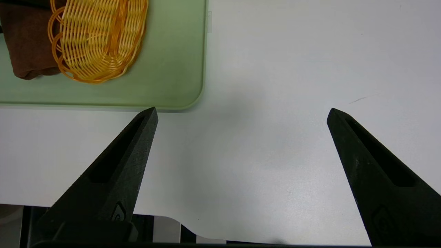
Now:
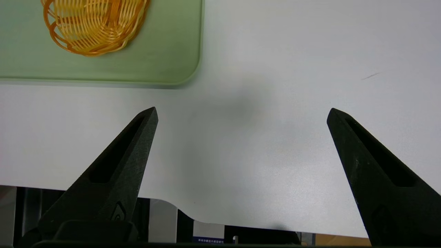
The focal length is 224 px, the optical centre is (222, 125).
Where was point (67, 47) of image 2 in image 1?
[73, 77]
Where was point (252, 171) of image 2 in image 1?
[249, 185]
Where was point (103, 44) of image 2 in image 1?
[106, 72]
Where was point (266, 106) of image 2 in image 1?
[260, 123]
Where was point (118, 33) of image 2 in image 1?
[118, 61]
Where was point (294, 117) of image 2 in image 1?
[286, 132]
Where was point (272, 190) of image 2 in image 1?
[269, 203]
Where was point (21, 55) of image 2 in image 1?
[30, 84]
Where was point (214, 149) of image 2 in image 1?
[212, 165]
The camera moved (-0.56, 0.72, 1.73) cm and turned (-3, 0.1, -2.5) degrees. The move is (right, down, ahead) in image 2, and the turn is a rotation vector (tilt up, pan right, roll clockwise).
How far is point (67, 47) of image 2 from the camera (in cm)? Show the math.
Same point in image 1: (73, 77)
Lens distortion: small
Corrected for the turn = (73, 77) rotated by (3, -0.1, 2.5) degrees = (73, 58)
Shift in y = 58 - 47 = 11 px
Pixels from centre = 58 - 125 = -67 px
Depth = (focal length * move down - pixels from centre * move ahead) / shift = (224 * 0.72 - (-67) * 1.73) / 11 = (161.28 - (-115.91)) / 11 = 277.19 / 11 = 25.2 cm
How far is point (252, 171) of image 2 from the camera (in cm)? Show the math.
Same point in image 1: (249, 185)
Lens distortion: small
Corrected for the turn = (249, 185) rotated by (3, -0.1, 2.5) degrees = (246, 174)
Shift in x = 246 - 252 = -6 px, too small to triangulate
Depth by eye ~ 27.3 cm
